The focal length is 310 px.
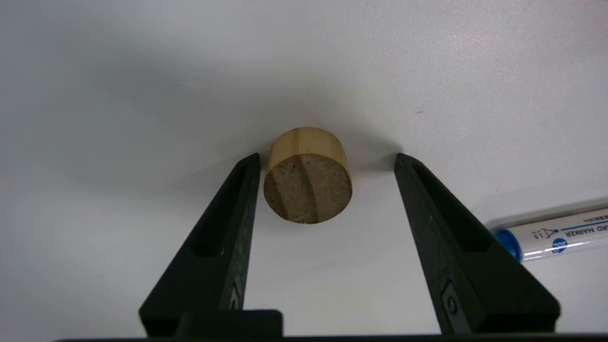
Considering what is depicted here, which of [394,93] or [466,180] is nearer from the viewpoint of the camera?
[394,93]

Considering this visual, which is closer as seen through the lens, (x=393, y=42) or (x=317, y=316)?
(x=393, y=42)

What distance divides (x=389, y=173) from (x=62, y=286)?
191 millimetres

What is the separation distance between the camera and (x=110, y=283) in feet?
0.567

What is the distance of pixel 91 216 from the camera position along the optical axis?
14.5cm

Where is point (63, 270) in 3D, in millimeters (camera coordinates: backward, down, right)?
(-167, 54, -132)

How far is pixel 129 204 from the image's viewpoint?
0.463ft

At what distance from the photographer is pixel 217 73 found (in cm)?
10.9

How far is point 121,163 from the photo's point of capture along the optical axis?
129 mm

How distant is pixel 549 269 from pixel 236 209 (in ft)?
0.584

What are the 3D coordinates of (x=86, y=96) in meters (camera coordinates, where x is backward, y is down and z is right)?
(-0.113, -0.029, -0.081)

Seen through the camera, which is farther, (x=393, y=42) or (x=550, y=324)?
(x=393, y=42)

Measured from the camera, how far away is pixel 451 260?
82 mm

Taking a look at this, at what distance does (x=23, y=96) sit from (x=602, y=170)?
0.236 meters

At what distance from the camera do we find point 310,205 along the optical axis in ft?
0.374

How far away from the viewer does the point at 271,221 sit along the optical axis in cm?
14.7

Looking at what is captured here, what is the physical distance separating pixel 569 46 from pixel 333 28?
8.2cm

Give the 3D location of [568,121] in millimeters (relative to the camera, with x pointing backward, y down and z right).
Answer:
(-120, -20, 105)

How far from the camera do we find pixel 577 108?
0.383 ft

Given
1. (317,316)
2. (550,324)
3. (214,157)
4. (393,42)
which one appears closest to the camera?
(550,324)

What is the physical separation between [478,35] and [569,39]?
0.104 ft

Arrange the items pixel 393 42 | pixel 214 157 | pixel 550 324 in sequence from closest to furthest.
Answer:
1. pixel 550 324
2. pixel 393 42
3. pixel 214 157
